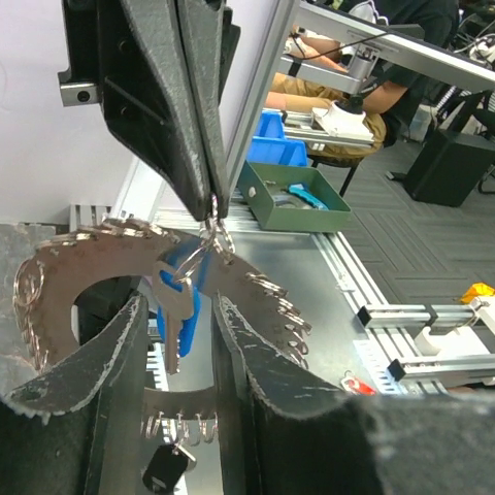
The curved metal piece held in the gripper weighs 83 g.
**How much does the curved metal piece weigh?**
The curved metal piece weighs 83 g.

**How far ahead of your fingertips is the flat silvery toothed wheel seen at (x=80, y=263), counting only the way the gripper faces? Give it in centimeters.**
Roughly 3.3 centimeters.

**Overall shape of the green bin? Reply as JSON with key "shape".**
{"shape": "rectangular"}

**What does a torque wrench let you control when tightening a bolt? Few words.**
The tightening torque applied

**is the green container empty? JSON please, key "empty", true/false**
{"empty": false}

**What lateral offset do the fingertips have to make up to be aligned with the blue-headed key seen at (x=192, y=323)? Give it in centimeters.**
0.5 centimeters right.

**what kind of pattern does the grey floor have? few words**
Fine lines or stripes

